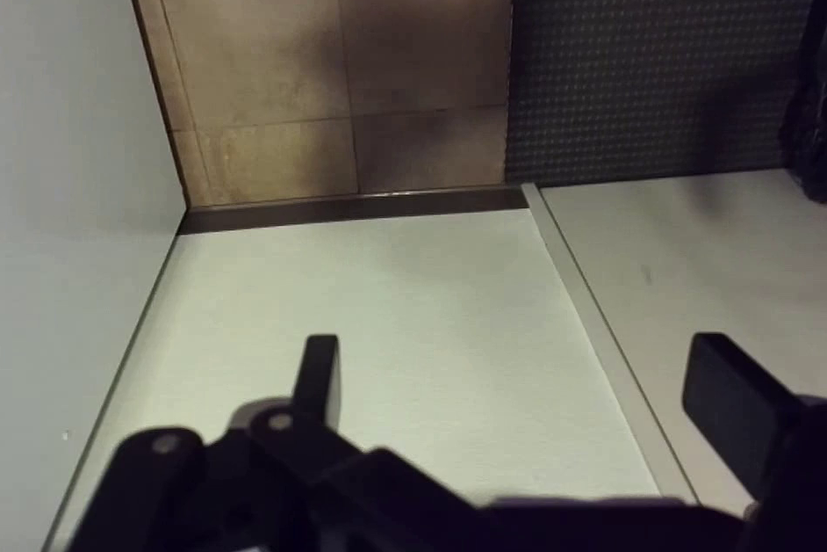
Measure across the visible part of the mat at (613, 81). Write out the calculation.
Physical size ~ 64.9 cm
Edges: (510, 81), (796, 81)
Size in the image = 796 - 510 = 286 px
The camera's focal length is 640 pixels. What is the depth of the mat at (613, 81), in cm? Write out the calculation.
Depth = focal length * physical size / size in the image = 640 * 64.9 / 286 = 145.2 cm
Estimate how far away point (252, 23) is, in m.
1.282
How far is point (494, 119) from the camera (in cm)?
144.2
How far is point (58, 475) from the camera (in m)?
0.816
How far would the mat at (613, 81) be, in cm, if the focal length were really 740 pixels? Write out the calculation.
Depth = focal length * physical size / size in the image = 740 * 64.9 / 286 = 167.9 cm
